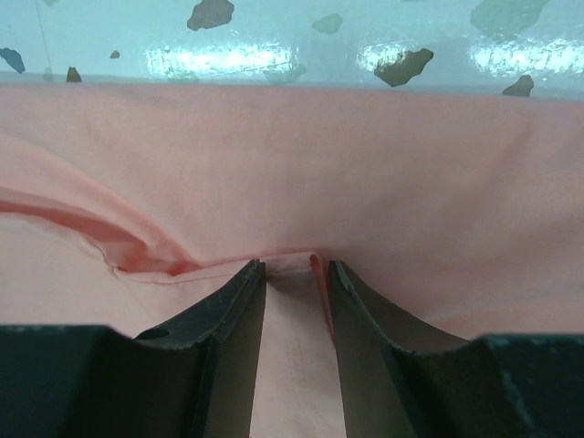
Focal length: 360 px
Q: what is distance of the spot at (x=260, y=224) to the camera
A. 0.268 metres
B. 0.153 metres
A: B
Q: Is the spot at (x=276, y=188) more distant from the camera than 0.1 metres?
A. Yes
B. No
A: A
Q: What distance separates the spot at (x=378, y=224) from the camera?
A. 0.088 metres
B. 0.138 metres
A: B
